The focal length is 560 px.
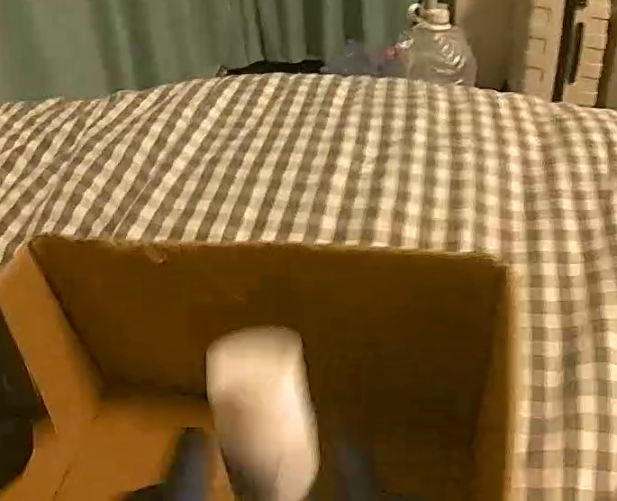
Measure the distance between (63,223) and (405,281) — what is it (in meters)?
0.277

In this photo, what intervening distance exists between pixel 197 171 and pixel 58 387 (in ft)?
0.705

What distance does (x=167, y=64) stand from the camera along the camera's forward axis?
171.5 cm

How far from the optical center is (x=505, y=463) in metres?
0.137

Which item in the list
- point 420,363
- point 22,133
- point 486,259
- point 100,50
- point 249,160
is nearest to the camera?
point 486,259

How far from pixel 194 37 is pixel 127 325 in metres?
1.854

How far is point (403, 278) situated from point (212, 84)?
426 mm

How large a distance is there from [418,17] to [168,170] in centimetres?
142.3

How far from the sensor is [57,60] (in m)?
1.165

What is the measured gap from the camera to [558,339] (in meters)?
0.288

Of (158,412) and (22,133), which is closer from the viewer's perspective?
(158,412)

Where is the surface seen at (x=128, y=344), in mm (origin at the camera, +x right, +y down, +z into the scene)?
(-92, 47, 270)

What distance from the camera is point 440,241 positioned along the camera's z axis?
1.156 ft

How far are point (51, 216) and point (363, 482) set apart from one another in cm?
35.6

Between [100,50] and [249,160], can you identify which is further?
[100,50]

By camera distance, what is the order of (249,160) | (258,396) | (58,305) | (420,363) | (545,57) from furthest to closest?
1. (545,57)
2. (249,160)
3. (58,305)
4. (420,363)
5. (258,396)

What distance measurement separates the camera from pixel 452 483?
0.231m

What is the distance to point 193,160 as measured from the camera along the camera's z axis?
437 mm

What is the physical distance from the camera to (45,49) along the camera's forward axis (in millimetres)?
1119

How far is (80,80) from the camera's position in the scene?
1272mm

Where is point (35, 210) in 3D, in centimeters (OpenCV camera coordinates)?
(-20.7, -3.4, 38.8)

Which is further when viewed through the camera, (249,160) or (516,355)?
(249,160)

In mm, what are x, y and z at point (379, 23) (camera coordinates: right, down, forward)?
(305, -956, 2192)
